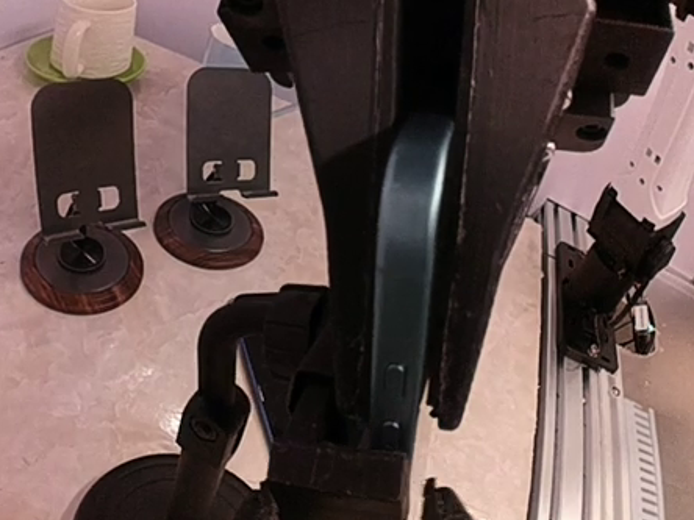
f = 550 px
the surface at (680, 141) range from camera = 0.39 meters
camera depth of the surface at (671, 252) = 0.46 meters
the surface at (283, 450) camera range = 0.08 meters
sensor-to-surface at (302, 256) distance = 0.48 meters
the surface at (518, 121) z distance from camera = 0.07 meters
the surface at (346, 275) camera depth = 0.08 meters
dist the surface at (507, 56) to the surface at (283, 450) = 0.07 meters
